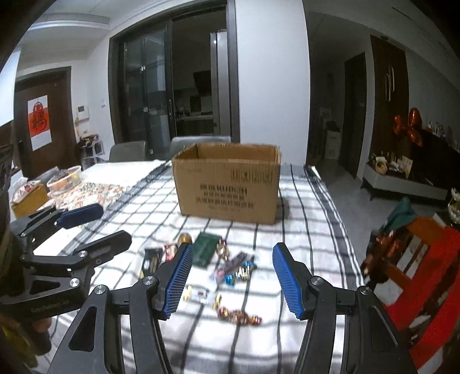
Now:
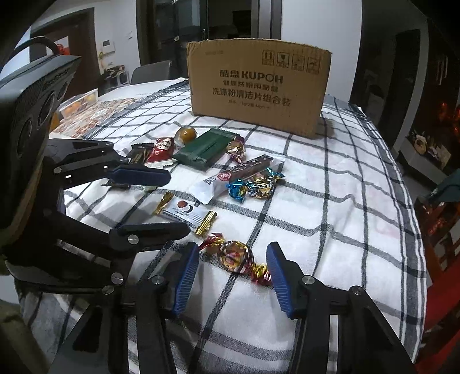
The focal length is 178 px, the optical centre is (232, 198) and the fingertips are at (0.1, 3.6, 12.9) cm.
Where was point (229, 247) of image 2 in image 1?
[232, 313]
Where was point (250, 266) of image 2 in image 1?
[246, 319]
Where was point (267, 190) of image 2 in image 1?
[247, 277]
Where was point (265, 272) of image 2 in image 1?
[255, 319]
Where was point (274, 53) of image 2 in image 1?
[239, 172]
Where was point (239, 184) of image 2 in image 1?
[230, 276]
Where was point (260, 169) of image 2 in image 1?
[240, 263]
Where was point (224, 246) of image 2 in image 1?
[229, 313]
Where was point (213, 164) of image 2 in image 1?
[210, 262]
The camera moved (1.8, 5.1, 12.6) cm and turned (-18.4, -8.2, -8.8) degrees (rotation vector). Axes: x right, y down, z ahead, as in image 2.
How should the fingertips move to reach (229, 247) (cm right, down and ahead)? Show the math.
Same point in image 1: (232, 313)
Lens distortion: too large to triangulate
Estimated depth: about 12.5 cm
Right of the camera: about -0.2 cm
Down from the camera: about 3.6 cm
Offset = (right, down, depth) - fingertips = (-0.2, 3.6, 12.5) - (0.1, 3.6, 12.9) = (-0.3, 0.0, -0.4) cm
Between the fingers? yes
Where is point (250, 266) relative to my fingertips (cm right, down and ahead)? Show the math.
Same point in image 1: (246, 319)
Lens distortion: too large to triangulate
Estimated depth: about 11.8 cm
Right of the camera: about 1.2 cm
Down from the camera: about 4.8 cm
Offset = (right, down, depth) - fingertips = (1.2, 4.8, 11.8) - (0.1, 3.6, 12.9) = (1.1, 1.2, -1.1) cm
Between the fingers? yes
